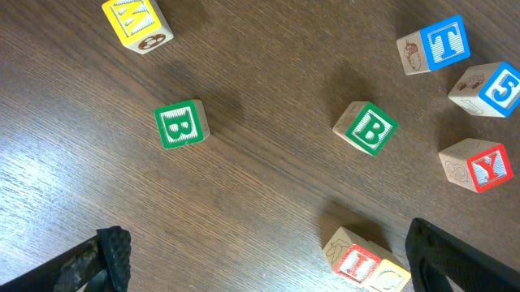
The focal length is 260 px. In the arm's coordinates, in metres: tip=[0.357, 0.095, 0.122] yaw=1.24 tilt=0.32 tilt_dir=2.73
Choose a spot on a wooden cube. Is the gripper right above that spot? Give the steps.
Wooden cube: pixel (475, 161)
Where the gripper would land: (254, 164)
Offset right in the picture ≈ 0.169 m
Offset up in the picture ≈ 0.009 m
Picture right, in the arm's axes = (cos(yaw), sin(yaw)) = (cos(1.24), sin(1.24)) = (0.325, 0.946)
Picture up, in the arm's axes = (-sin(yaw), cos(yaw)) = (-0.946, 0.325)
Move = offset right × picture right + offset up × picture up = 0.169 × (0.325, 0.946) + 0.009 × (-0.946, 0.325) = (0.046, 0.163) m
New position = tip + move = (0.357, 0.095) + (0.046, 0.163) = (0.403, 0.258) m
Length of the move = √(0.046² + 0.163²) = 0.169 m
Lined up (within 0.02 m)? 0.169 ≥ 0.02, so no
